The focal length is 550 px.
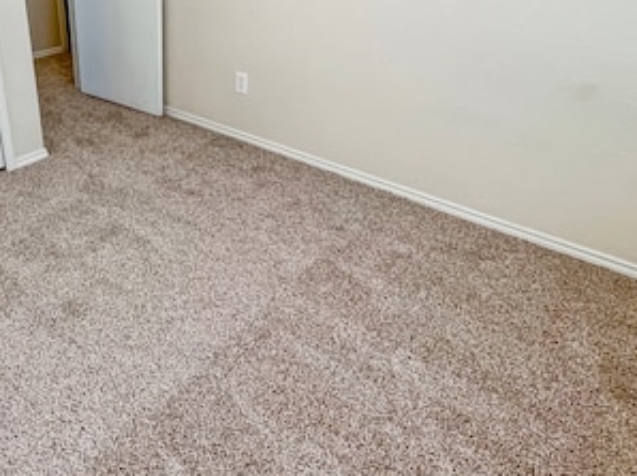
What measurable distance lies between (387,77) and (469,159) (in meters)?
0.48

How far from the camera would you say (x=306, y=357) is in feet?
5.88

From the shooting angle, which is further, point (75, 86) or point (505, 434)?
point (75, 86)

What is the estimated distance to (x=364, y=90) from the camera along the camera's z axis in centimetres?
256

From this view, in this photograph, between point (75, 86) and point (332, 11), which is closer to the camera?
point (332, 11)

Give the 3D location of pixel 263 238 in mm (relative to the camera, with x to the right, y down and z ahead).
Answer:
(-244, -13, 2283)

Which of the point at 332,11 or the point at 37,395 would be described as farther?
the point at 332,11

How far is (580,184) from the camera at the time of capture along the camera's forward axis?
234 cm

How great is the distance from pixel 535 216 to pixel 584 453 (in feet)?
3.36

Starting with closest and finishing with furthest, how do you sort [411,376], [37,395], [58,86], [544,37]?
[37,395] → [411,376] → [544,37] → [58,86]

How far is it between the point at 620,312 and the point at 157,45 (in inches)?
95.5

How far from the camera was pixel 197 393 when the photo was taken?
1601 mm

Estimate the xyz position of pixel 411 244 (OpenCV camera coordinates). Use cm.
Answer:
(33, 0, 239)

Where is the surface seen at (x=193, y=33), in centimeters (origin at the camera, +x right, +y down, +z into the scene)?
(-70, -115, 287)

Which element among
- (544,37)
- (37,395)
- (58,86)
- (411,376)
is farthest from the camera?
(58,86)

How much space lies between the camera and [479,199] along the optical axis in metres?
2.55

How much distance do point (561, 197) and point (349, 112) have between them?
90cm

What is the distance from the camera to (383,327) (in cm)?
196

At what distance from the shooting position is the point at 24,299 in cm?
177

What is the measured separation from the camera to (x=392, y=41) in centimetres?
239

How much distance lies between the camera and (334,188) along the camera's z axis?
8.85ft

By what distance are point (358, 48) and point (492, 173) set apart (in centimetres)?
77

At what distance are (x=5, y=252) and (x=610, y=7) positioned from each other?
90.8 inches
